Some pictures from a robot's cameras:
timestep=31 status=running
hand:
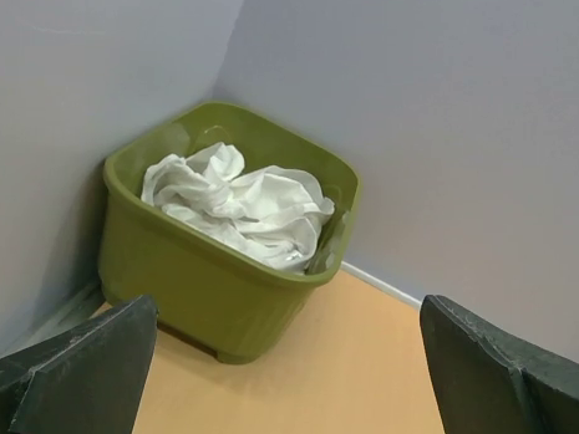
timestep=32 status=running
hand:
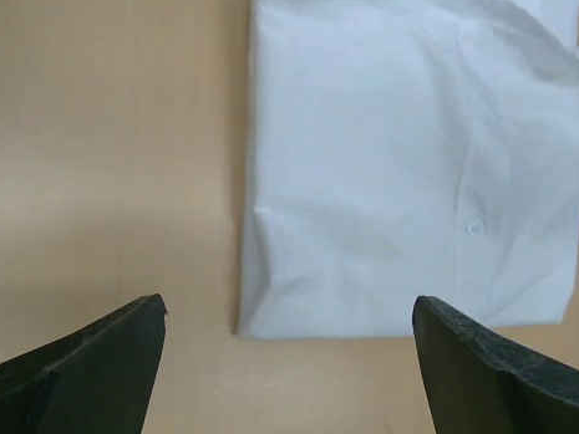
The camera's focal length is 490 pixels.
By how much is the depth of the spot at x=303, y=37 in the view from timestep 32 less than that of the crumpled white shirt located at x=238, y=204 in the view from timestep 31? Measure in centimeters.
41.7
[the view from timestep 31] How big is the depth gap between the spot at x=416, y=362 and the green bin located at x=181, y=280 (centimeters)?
19.7
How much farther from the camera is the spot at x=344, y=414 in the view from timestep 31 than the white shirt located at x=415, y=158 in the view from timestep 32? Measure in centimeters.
26.7
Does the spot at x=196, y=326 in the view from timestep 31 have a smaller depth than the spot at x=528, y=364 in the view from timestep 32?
no
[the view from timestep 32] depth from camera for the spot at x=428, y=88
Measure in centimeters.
31.6
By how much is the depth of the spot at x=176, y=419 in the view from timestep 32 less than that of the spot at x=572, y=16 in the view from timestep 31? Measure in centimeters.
37.0
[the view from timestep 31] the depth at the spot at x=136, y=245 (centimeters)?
51.4
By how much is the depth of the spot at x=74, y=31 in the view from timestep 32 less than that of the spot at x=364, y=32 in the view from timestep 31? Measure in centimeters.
46.2
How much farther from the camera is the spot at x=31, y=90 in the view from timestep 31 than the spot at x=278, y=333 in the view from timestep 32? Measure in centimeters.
9.6
